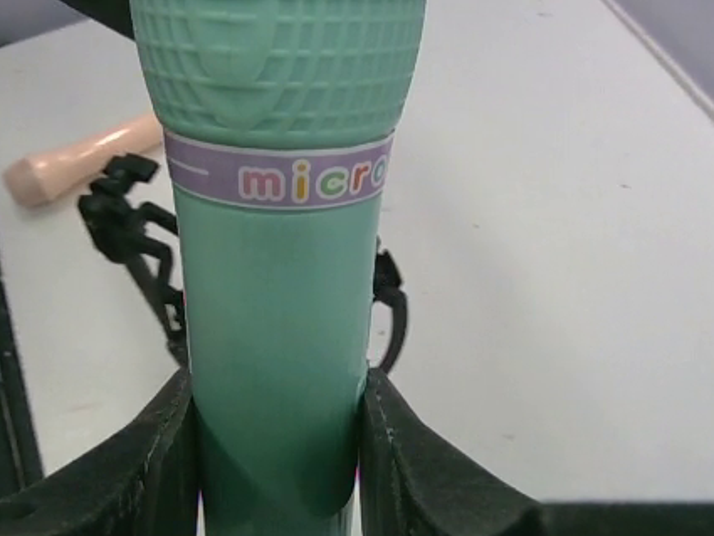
checking depth order, the mint green microphone at (274, 225) or the surface at (578, 236) nearer the camera?
Answer:
mint green microphone at (274, 225)
checking depth order, the surface at (338, 152) or the beige-peach microphone at (81, 158) nearer the camera?
Answer:
surface at (338, 152)
checking depth order, the surface at (318, 39) or the surface at (325, 362) nearer the camera?
Answer:
surface at (318, 39)
checking depth order, the surface at (393, 69) or the surface at (22, 49) nearer the camera?
Answer:
surface at (393, 69)
how far is the beige-peach microphone at (81, 158) from the mint green microphone at (274, 225) in real life
Answer in mm. Digits only.
Answer:
597
How far off is the surface at (677, 153) from whoever took this picture, in mm? Digits only.
Answer:
669
